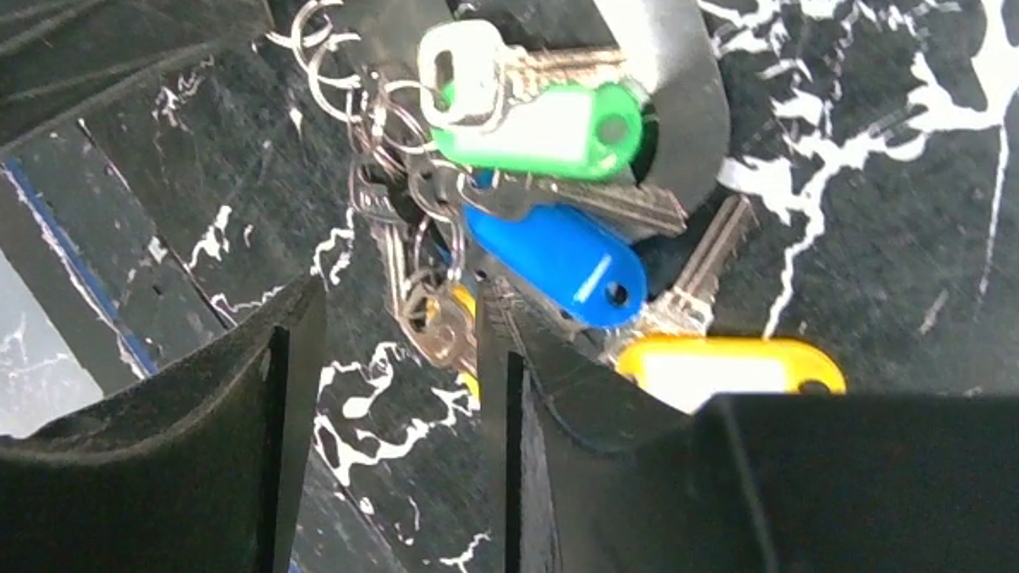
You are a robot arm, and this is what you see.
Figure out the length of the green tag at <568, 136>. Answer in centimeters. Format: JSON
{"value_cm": 4.7}
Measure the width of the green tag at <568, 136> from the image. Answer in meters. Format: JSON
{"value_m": 0.017}
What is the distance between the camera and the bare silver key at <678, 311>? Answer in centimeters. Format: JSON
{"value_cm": 16.9}
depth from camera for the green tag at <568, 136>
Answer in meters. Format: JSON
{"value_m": 0.161}
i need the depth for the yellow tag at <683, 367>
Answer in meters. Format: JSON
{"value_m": 0.168}
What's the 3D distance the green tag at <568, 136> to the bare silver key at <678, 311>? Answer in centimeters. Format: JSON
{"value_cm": 4.8}
